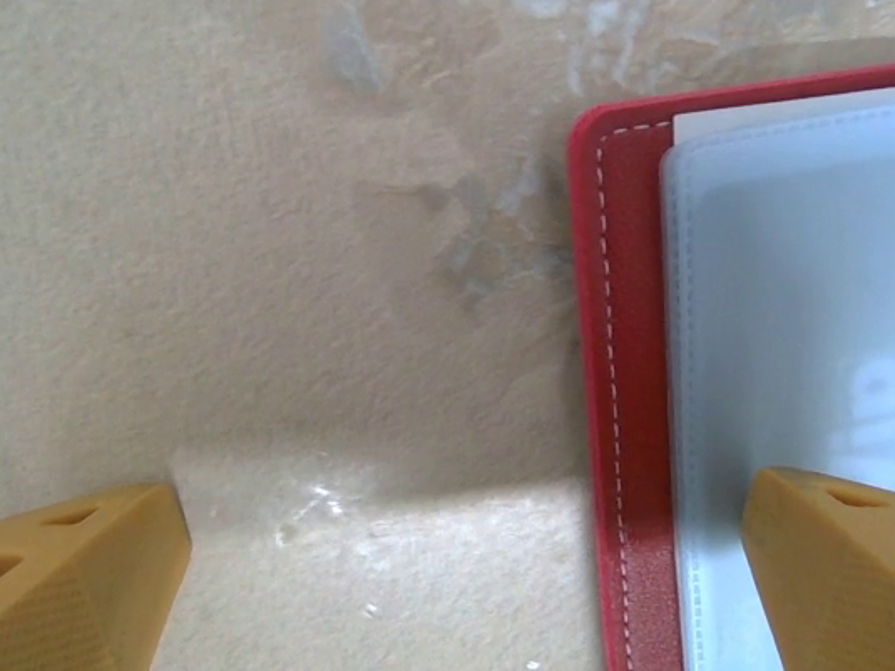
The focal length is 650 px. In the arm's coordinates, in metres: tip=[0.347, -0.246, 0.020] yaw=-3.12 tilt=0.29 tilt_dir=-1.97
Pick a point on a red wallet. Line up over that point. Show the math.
Red wallet: at (618, 144)
Where the gripper would land: (449, 489)
Gap right in the picture ~ 0.021 m
Gap up in the picture ~ 0.051 m
Picture right, in the arm's axes = (cos(yaw), sin(yaw)) = (cos(-3.12), sin(-3.12)) = (-1.000, -0.022)
Picture up, in the arm's axes = (-sin(yaw), cos(yaw)) = (0.022, -1.000)
Move = gap right * picture right + gap up * picture up = 0.021 * (-1.000, -0.022) + 0.051 * (0.022, -1.000) = (-0.020, -0.051) m
New position = tip + move = (0.347, -0.246) + (-0.020, -0.051) = (0.327, -0.297) m
Length of the move = sqrt((-0.020)**2 + (-0.051)**2) = 0.055 m
Lined up already (within 0.02 m)? 0.055 >= 0.02, so no
